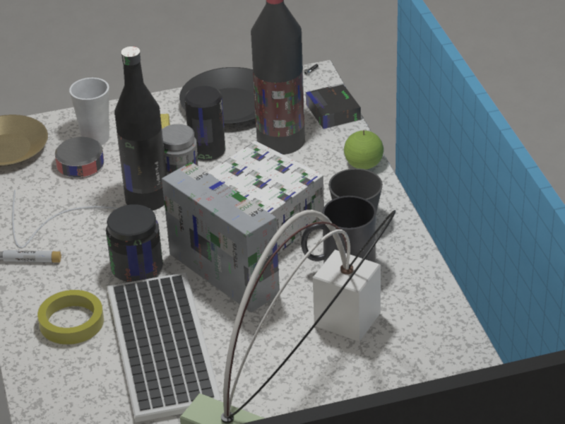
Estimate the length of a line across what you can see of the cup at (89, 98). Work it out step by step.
True span ≈ 10.8 cm
Opposite edges: (88, 77), (91, 137)
Span in pixels = √((91 - 88)² + (137 - 77)²) = 60 px
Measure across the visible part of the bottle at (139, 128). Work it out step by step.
True span ≈ 7.4 cm
Opposite edges: (117, 131), (161, 126)
Span in pixels = √((161 - 117)² + (131 - 126)²) = 44 px
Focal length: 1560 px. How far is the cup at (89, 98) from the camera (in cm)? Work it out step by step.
Depth = focal length · true span / span in pixels = 1560 · 10.8 / 60 = 280.8 cm
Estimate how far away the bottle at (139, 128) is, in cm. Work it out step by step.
Depth = focal length · true span / span in pixels = 1560 · 7.4 / 44 = 262.4 cm
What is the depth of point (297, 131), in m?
2.78
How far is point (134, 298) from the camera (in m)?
2.48
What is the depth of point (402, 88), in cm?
309.3
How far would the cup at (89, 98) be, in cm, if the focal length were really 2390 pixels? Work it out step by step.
Depth = focal length · true span / span in pixels = 2390 · 10.8 / 60 = 430.2 cm
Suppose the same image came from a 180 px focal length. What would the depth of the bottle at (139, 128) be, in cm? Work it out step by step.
Depth = focal length · true span / span in pixels = 180 · 7.4 / 44 = 30.3 cm
